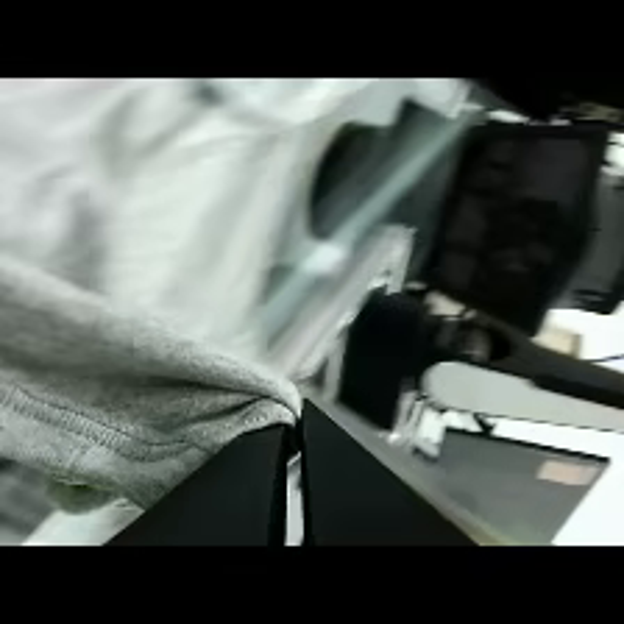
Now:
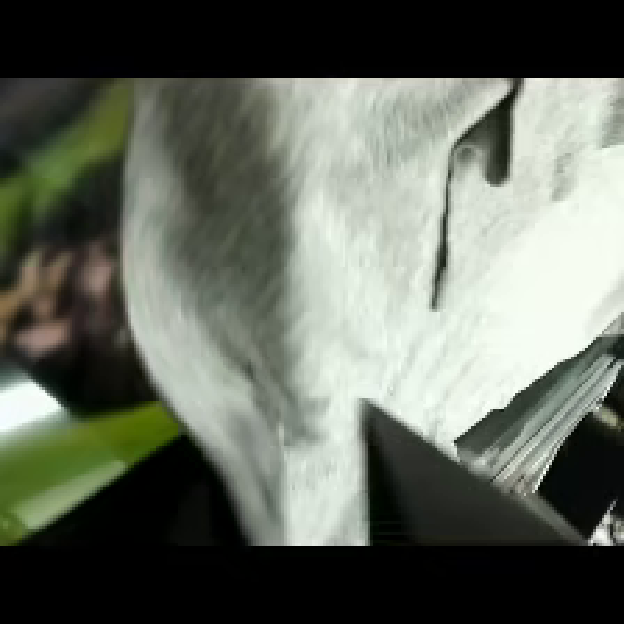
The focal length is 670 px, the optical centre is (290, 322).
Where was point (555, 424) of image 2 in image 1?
[309, 314]
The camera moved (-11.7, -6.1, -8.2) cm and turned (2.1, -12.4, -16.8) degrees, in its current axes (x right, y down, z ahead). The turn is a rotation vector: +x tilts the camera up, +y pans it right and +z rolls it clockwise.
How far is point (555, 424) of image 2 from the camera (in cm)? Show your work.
Same point in image 1: (309, 314)
Lens distortion: small
Without the rotation = (309, 314) rotated by (-2.1, 12.4, 16.8) degrees = (453, 366)
Disparity in x = 453 − 555 = -102 px
Pixels from centre = 453 − 290 = 163 px
Depth = (focal length × move right − pixels from centre × move ahead) ÷ disparity = (670 × (-11.7) − 163 × (-8.2)) ÷ (-102) = (-7839 − (-1336.6)) ÷ (-102) = -6502.4 ÷ (-102) = 63.7 cm
